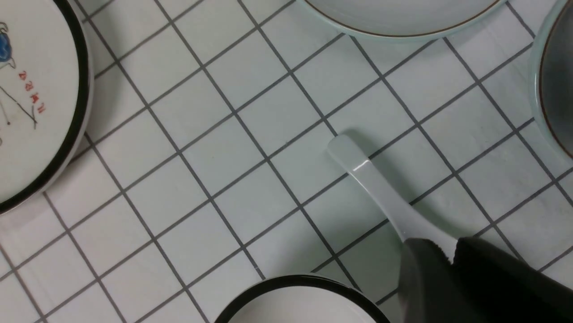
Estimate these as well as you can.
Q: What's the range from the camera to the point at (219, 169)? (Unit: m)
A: 0.275 m.
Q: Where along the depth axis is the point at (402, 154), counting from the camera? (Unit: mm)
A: 268 mm.
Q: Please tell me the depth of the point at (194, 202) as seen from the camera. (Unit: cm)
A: 27.5 cm.
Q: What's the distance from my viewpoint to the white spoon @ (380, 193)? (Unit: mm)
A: 264 mm.
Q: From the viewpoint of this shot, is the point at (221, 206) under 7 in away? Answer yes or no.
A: No.
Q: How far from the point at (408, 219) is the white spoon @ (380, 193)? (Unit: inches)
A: 1.0 in.
